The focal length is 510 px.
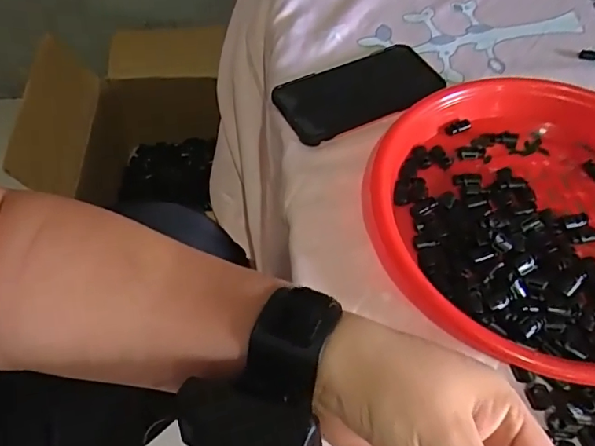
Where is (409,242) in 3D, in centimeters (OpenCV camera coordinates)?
(8.3, 1.4, 37.5)

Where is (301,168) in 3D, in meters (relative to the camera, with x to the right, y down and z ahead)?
(0.003, -0.045, 0.420)

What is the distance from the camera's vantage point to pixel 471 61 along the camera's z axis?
0.491 m

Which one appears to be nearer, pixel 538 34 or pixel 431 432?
pixel 431 432

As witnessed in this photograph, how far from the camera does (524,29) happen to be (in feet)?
1.691

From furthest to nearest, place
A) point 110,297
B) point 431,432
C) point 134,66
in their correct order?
point 134,66
point 110,297
point 431,432

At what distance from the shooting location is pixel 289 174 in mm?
420

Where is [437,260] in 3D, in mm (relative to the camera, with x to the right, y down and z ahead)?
(99, 26, 360)

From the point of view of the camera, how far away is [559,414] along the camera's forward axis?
0.306m

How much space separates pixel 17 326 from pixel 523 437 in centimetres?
24.1

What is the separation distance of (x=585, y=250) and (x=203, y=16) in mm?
918

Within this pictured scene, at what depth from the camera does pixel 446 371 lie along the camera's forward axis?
224 mm

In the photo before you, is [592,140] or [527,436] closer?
[527,436]

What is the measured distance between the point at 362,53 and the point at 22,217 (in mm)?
342

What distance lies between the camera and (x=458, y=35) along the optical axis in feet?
1.672

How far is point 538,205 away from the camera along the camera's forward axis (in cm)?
39.0

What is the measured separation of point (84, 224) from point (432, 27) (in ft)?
1.309

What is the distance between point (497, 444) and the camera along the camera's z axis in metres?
0.223

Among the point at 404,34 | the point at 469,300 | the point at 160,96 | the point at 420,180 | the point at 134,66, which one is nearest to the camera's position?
the point at 469,300

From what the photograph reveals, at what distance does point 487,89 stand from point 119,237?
319mm

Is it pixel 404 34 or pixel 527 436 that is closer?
pixel 527 436

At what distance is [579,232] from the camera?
37.3cm

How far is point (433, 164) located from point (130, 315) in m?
0.270
